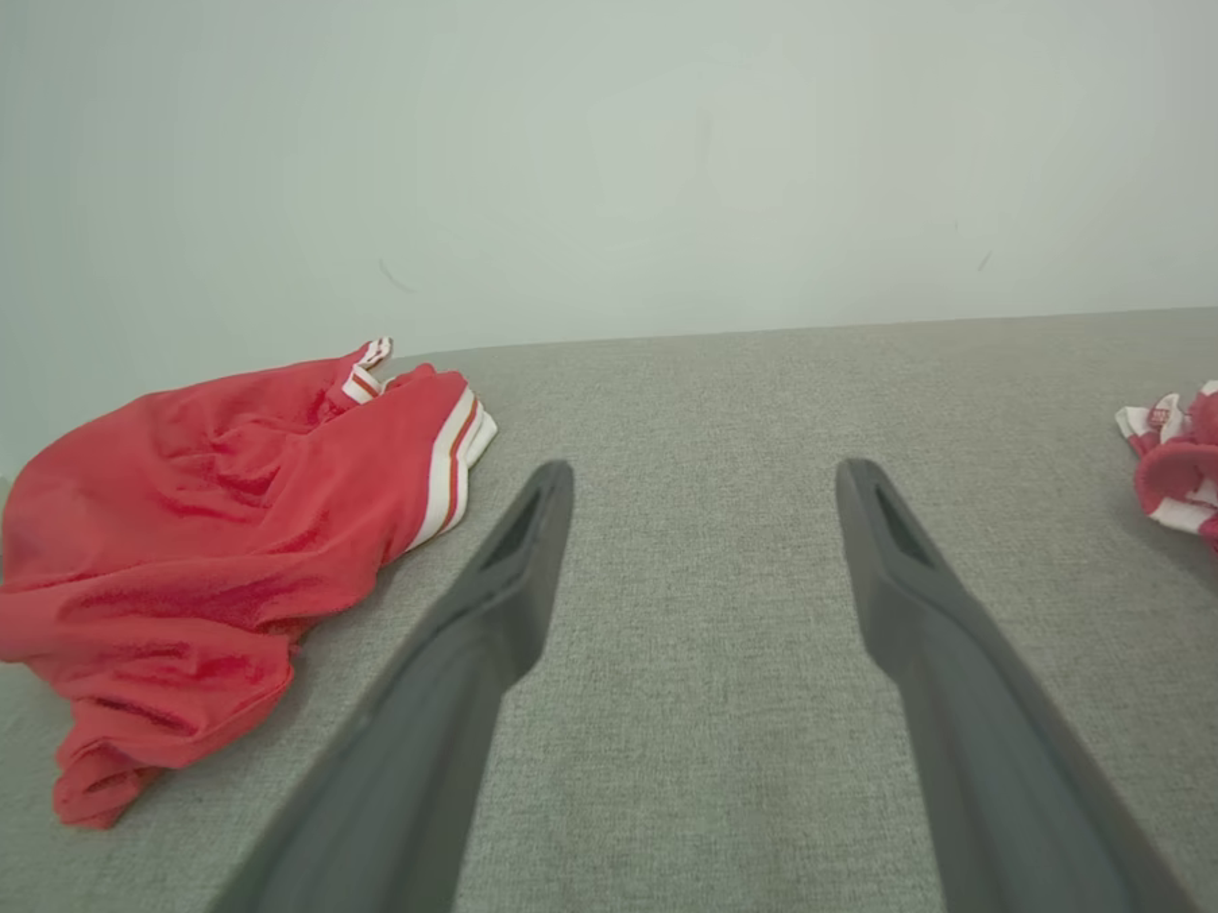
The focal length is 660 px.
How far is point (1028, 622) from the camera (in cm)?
24.2
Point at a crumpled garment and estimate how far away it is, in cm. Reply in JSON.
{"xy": [224, 515], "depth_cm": 28.8}
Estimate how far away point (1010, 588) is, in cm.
25.4
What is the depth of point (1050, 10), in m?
0.547
